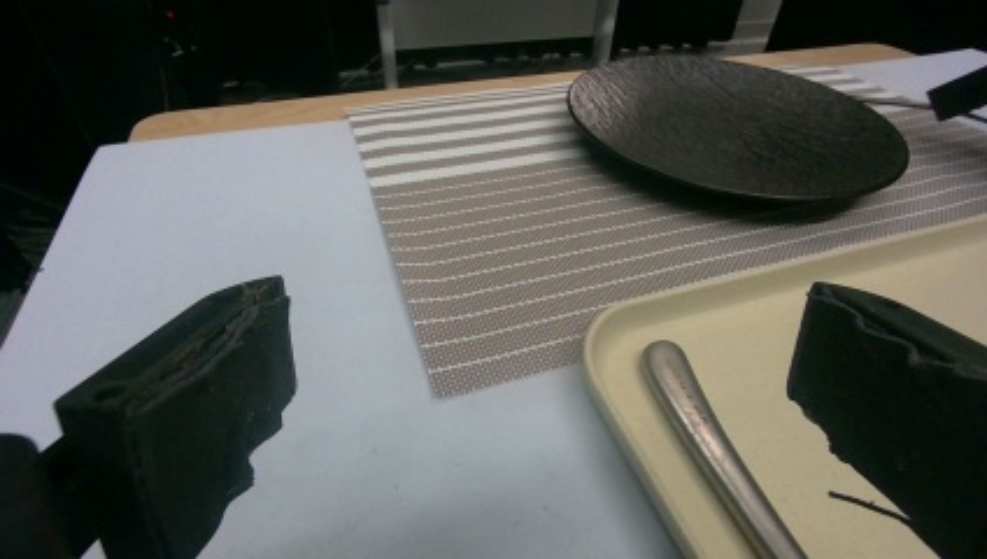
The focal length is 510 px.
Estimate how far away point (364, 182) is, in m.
0.294
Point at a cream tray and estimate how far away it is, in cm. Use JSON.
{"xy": [725, 315], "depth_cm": 21.7}
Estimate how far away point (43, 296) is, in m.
0.219
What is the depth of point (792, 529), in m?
0.152
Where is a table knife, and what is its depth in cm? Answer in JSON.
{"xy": [708, 446], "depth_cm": 16.8}
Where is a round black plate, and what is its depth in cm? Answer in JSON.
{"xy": [732, 119], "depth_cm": 35.3}
